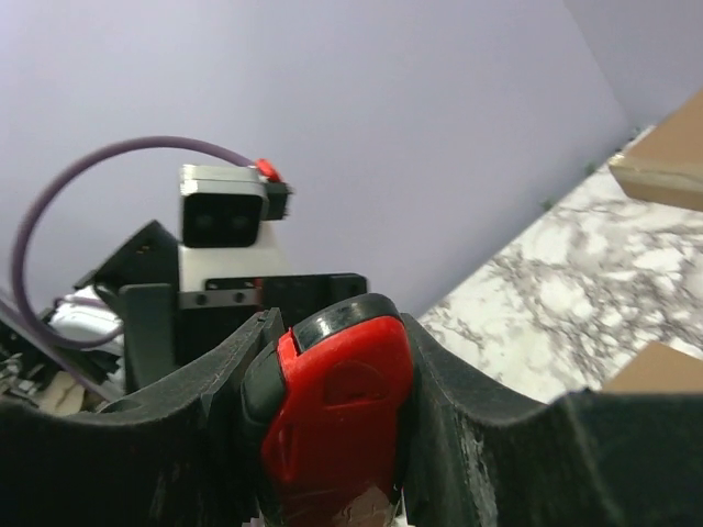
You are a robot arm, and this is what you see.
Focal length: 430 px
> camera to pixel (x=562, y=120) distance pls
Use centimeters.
78.5
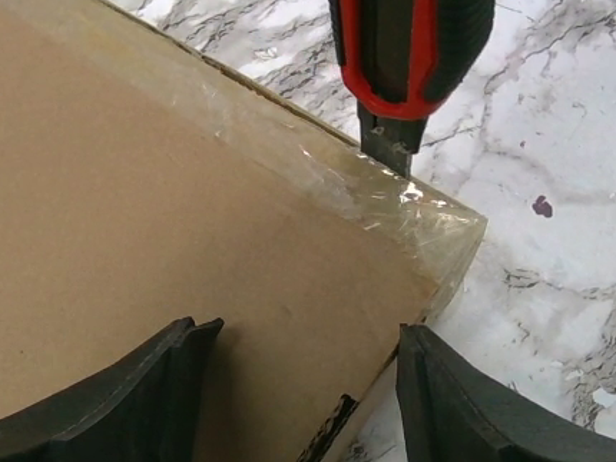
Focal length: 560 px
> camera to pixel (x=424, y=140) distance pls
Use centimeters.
24.1
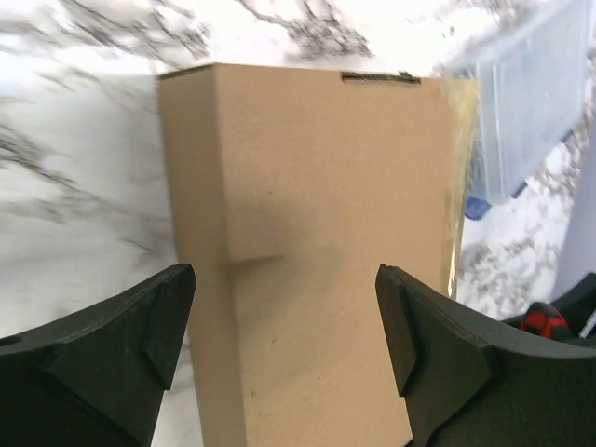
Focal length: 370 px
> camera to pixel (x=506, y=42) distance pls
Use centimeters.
28.7
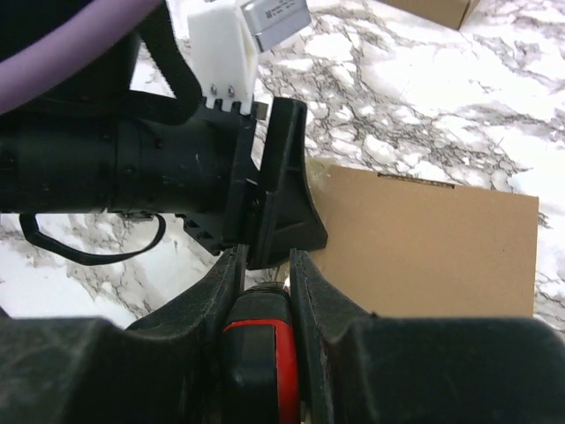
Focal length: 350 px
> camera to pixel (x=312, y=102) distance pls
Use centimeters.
38.6
